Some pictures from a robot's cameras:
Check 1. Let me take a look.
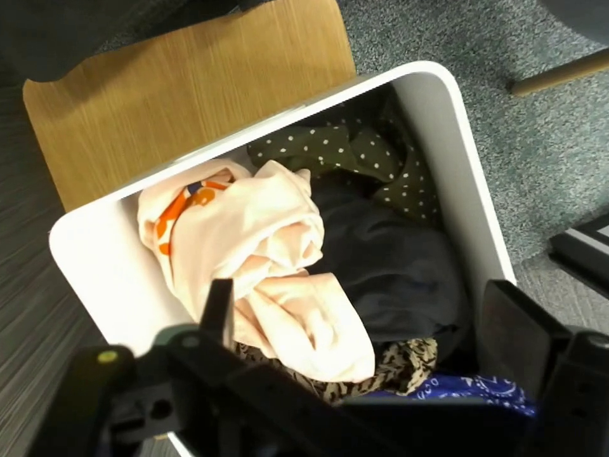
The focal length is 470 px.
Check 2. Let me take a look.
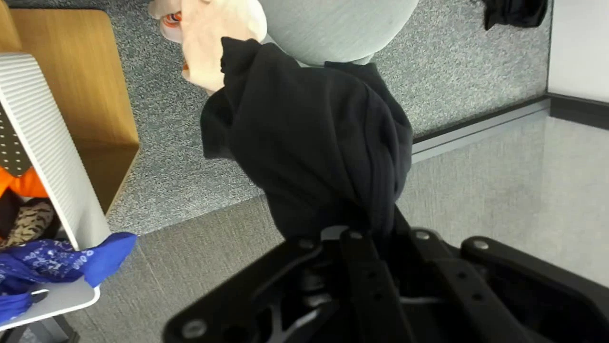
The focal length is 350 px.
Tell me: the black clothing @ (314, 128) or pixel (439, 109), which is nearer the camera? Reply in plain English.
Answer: Closer: the black clothing @ (314, 128)
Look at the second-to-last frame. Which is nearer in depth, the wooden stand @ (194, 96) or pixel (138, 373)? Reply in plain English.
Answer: Going with pixel (138, 373).
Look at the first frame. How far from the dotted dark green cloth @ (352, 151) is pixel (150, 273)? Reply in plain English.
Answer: About 223 mm, straight-line.
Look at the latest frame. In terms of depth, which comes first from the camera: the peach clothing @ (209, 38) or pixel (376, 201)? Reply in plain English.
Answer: I'd say pixel (376, 201).
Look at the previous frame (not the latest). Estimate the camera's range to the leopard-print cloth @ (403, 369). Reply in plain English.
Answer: The camera is 440 mm from the leopard-print cloth @ (403, 369).
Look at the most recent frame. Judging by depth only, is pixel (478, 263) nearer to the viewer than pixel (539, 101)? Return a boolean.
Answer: True
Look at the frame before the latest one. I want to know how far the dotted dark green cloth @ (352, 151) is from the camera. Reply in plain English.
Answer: About 385 mm.
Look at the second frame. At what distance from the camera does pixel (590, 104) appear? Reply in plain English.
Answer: Around 1486 mm.
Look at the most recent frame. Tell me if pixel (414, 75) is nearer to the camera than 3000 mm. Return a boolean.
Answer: True
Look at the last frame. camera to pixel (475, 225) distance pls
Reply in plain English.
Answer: Its depth is about 1857 mm.
